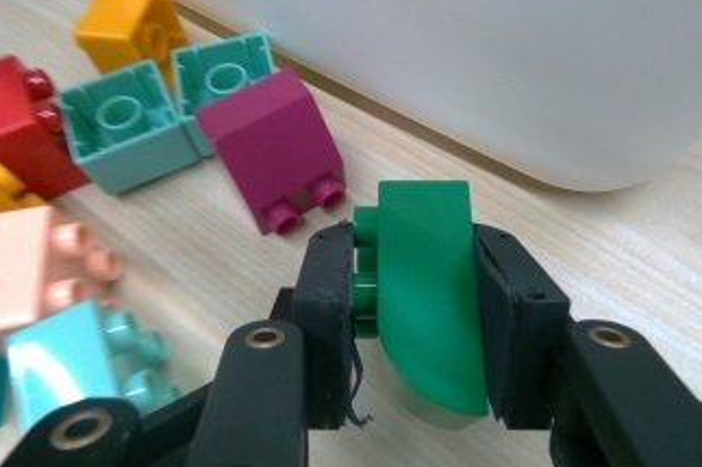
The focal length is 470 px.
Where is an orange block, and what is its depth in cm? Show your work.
Location: (129, 20)
Endpoints: (86, 12), (188, 41)
Span in the image = sqrt((188 - 86)**2 + (41 - 12)**2) = 106 px
Actual span ~ 3.7 cm
Distance = focal length * actual span / span in the image = 470 * 3.7 / 106 = 16.4 cm
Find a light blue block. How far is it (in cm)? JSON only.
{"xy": [79, 365], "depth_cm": 9.9}
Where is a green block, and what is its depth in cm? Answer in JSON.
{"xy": [429, 296], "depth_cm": 9.0}
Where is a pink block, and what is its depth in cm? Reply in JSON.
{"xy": [14, 268], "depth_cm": 11.0}
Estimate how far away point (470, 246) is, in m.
0.095
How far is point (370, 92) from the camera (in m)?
0.158
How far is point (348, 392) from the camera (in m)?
0.080
